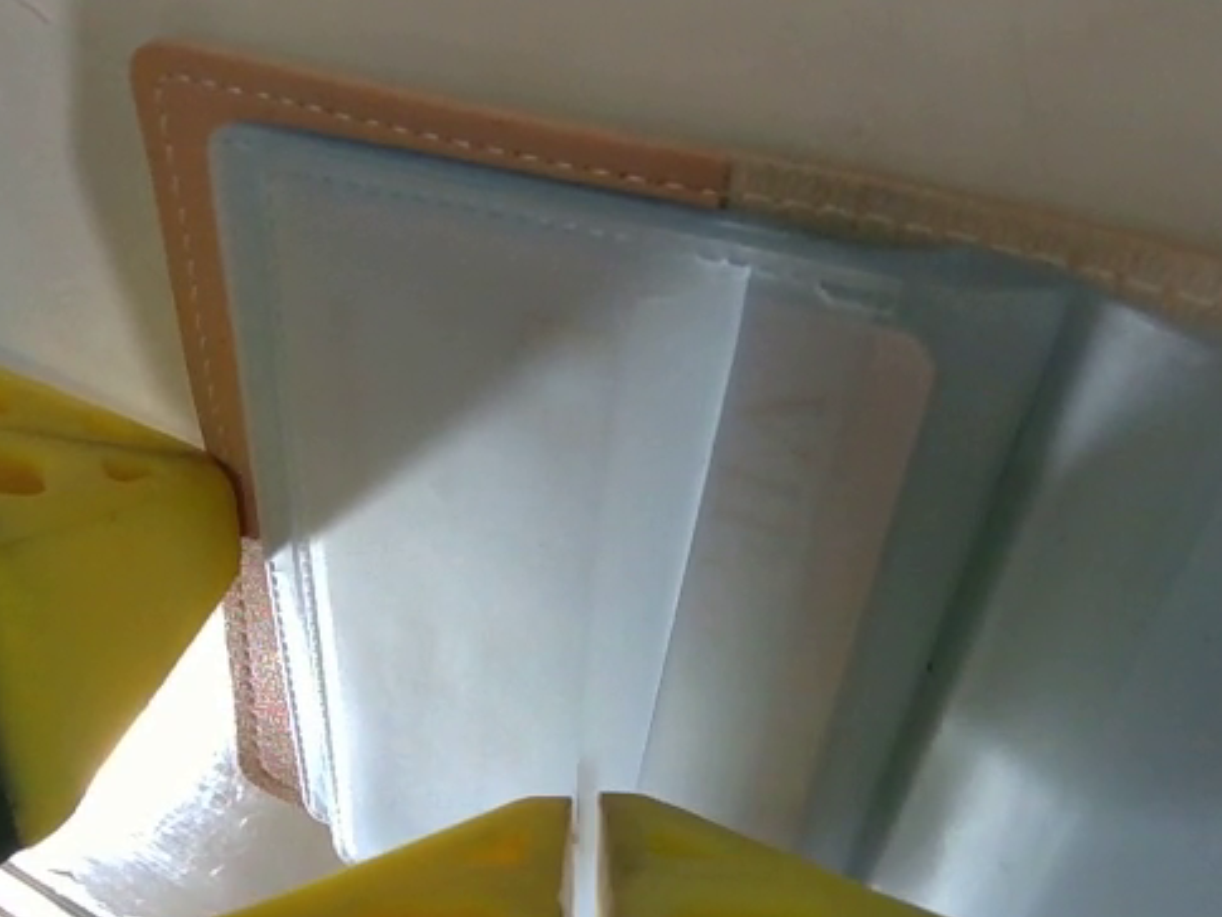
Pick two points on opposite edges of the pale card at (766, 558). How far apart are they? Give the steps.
Real size: about 1.5 cm
Edges: (692, 542), (871, 582)
Size in the image = sqrt((871 - 692)^2 + (582 - 542)^2) = 183 px
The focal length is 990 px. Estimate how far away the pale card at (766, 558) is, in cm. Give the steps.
Distance = focal length * real size / size in the image = 990 * 1.5 / 183 = 8.1 cm
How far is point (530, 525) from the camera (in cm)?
9.3
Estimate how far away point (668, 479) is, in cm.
8.3
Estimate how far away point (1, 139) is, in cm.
10.9
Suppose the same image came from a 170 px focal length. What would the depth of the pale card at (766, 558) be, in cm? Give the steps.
Distance = focal length * real size / size in the image = 170 * 1.5 / 183 = 1.4 cm
